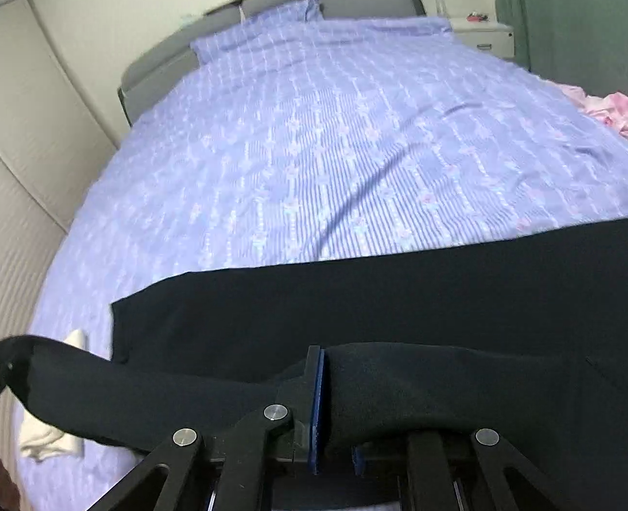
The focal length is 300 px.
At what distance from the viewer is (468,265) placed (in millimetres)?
300

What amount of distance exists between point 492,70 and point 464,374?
0.790 m

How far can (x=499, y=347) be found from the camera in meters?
0.239

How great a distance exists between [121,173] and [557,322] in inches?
50.23

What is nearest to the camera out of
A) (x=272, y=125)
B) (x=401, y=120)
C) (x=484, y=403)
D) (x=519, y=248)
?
(x=484, y=403)

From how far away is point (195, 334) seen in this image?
353 millimetres

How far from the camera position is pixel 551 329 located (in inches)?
8.92

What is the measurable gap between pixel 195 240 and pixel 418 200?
0.359 meters

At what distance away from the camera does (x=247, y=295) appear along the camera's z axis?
36.2 cm

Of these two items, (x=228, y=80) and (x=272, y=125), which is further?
(x=228, y=80)

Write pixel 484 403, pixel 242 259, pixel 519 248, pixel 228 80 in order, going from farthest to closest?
pixel 228 80, pixel 242 259, pixel 519 248, pixel 484 403

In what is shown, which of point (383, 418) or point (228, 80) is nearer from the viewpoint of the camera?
point (383, 418)

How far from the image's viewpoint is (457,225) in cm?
33.7

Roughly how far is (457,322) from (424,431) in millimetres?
233

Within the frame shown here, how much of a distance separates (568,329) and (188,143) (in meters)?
0.938

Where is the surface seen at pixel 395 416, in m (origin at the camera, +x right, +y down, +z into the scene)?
(0.022, 0.044, 0.071)

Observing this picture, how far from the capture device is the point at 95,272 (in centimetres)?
57.5

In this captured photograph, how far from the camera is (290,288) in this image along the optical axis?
0.351 meters

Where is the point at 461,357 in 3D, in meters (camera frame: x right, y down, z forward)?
(0.067, 0.046, 0.120)

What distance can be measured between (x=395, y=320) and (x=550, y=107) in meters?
0.552

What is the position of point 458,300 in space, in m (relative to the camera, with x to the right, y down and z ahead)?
(0.149, 0.045, 0.282)

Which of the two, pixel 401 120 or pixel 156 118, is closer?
pixel 401 120

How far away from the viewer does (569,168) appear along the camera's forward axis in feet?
1.063
